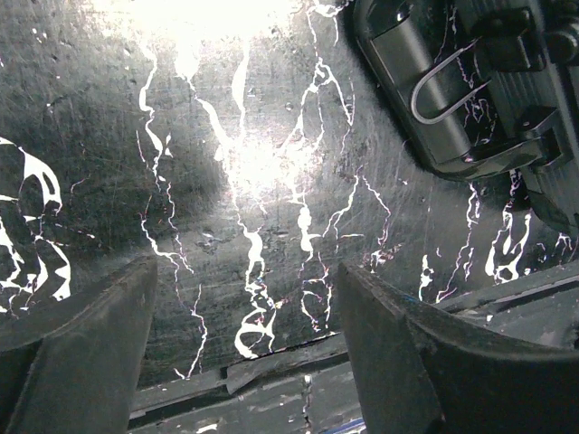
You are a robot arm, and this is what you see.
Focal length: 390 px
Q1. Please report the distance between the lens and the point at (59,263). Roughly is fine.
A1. 7 in

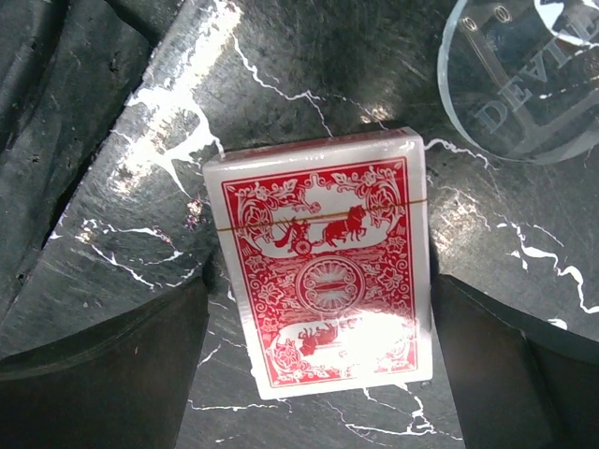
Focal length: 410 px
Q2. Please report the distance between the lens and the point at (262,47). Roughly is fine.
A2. 5 in

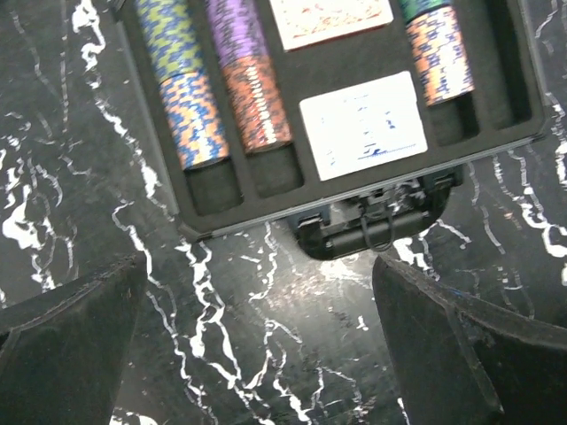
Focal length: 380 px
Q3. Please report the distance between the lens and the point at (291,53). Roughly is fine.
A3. 12 in

